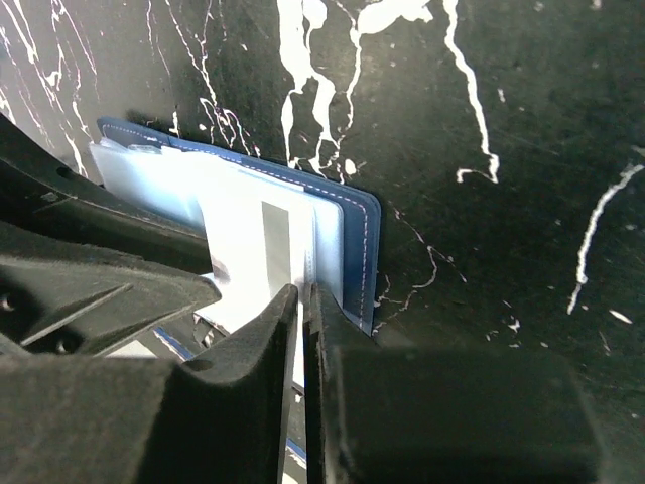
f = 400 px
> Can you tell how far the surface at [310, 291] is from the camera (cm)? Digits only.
14.0
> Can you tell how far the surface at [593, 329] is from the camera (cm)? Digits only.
9.8
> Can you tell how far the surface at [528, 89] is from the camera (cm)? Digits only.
8.2
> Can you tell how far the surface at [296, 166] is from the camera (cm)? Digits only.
13.6
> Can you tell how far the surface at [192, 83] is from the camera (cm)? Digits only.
14.9
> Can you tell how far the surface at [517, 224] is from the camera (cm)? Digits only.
9.7
